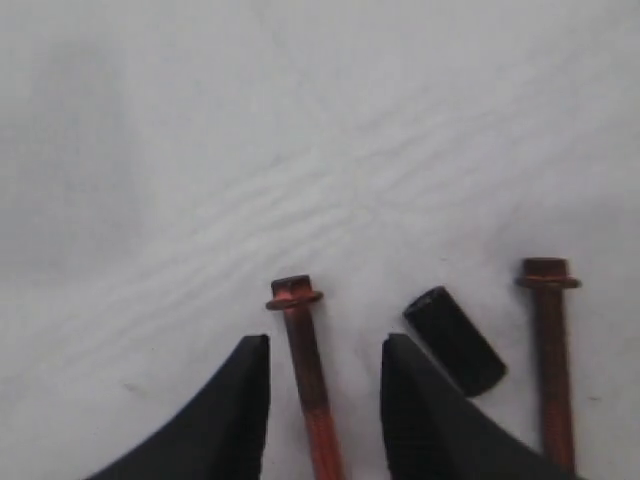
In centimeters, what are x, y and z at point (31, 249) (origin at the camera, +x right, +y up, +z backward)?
(-10.9, -1.2, -18.3)

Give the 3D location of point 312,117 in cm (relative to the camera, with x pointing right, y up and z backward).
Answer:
(-0.4, 3.8, -18.4)

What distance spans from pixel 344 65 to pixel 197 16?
60 mm

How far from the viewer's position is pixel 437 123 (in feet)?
0.594

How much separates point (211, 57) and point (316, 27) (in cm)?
4.2

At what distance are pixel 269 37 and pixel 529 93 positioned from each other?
99mm

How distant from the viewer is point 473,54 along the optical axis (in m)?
0.183

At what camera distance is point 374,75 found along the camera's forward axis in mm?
184

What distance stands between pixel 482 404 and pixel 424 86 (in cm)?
11.6

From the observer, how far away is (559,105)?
0.180 meters

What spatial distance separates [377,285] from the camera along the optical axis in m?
0.177

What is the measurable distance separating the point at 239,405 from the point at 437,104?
137 millimetres

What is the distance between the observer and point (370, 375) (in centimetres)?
10.8

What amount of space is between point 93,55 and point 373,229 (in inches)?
4.96

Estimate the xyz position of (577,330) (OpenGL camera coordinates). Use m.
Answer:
(0.088, -0.039, -0.172)

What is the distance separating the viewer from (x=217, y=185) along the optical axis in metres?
0.183

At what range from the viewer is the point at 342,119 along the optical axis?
18.3cm

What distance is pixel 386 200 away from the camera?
7.06 inches
